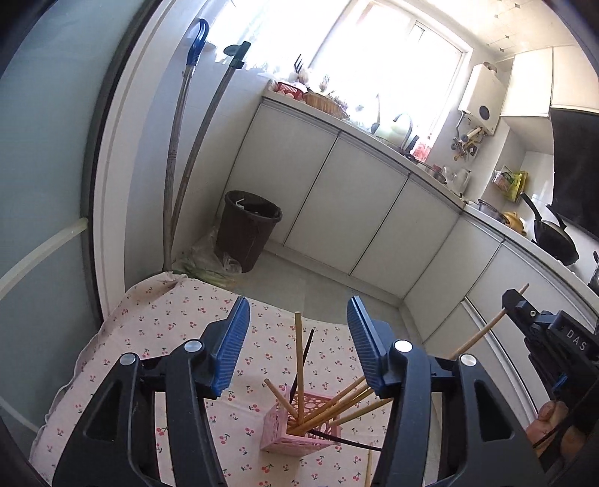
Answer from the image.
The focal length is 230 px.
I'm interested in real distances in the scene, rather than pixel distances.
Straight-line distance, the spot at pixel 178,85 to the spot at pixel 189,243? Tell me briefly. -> I get 27.7in.
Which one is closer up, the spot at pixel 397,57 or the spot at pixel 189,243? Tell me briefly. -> I'd say the spot at pixel 189,243.
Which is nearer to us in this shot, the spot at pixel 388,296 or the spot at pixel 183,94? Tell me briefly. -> the spot at pixel 183,94
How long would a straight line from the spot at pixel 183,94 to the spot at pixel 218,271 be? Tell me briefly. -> Just about 26.7in.
